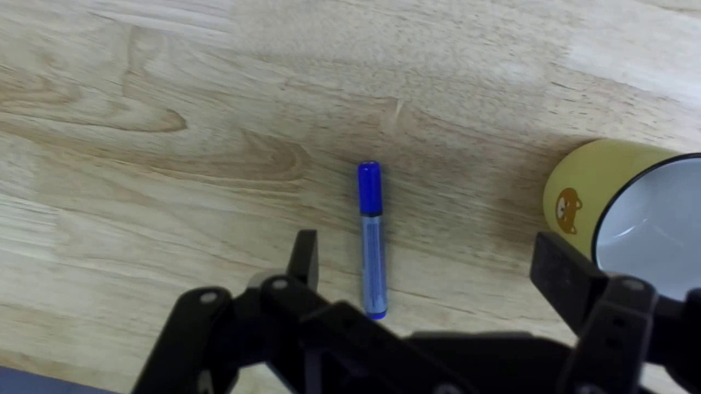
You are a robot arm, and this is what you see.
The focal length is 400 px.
(1) Checking: how far is point column 33, row 373 from my camera right now?
[1] 370 millimetres
[2] 669 millimetres
Solution: [1]
(2) Along the viewing direction, how far away is point column 97, row 66?
[1] 159 millimetres
[2] 287 millimetres
[3] 934 millimetres
[4] 517 millimetres
Solution: [2]
(3) which one closer to camera, the cup at pixel column 619, row 164 or the pen at pixel column 374, row 257?
[1] the pen
[2] the cup
Solution: [2]
(4) Depth of point column 589, row 47 from the viewer?
[1] 129 millimetres
[2] 275 millimetres
Solution: [2]
(5) Please determine how far apart the cup at pixel column 619, row 164 and the pen at pixel column 374, row 257 are.
[1] 170 millimetres
[2] 36 millimetres
[3] 78 millimetres
Solution: [1]
